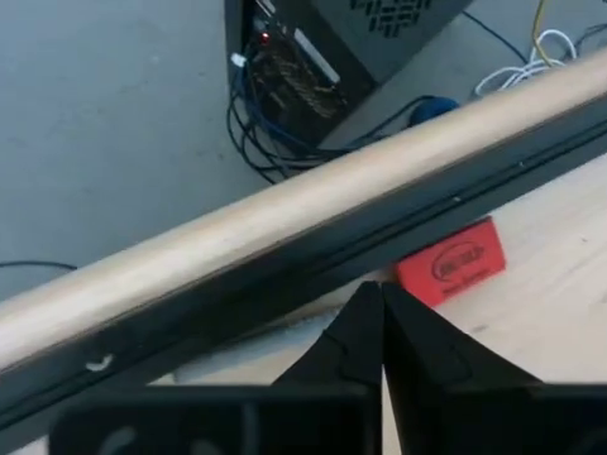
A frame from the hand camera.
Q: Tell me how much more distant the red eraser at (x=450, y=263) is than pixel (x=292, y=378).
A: The red eraser at (x=450, y=263) is 8 centimetres farther back.
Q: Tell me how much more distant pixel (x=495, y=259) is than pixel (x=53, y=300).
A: Pixel (x=495, y=259) is 4 centimetres farther back.
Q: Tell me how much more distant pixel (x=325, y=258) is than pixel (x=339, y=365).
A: Pixel (x=325, y=258) is 6 centimetres farther back.
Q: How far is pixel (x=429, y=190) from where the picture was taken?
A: Around 13 centimetres.
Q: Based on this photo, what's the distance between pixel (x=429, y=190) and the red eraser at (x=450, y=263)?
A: Around 3 centimetres, point to point.
